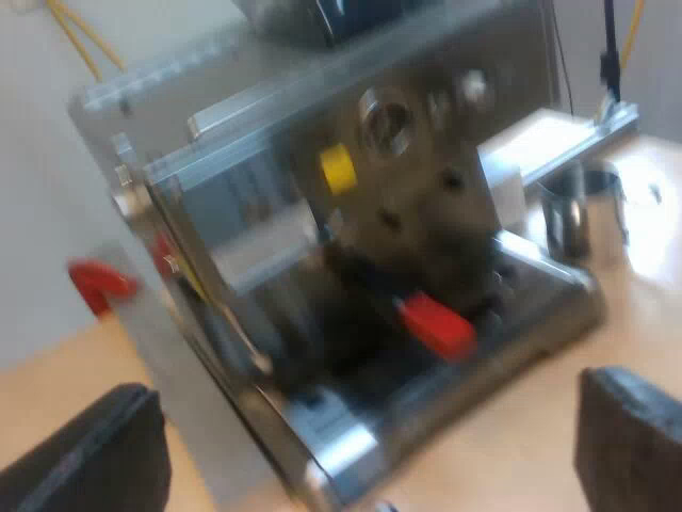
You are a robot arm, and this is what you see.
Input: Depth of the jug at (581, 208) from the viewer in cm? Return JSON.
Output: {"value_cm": 62.4}
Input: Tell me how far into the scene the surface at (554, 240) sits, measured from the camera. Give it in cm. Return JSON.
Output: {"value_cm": 66.9}
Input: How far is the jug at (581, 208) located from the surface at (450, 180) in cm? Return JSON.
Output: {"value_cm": 13.1}
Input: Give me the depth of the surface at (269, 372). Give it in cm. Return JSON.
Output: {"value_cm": 58.1}
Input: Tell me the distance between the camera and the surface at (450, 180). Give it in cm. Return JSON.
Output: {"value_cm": 61.1}
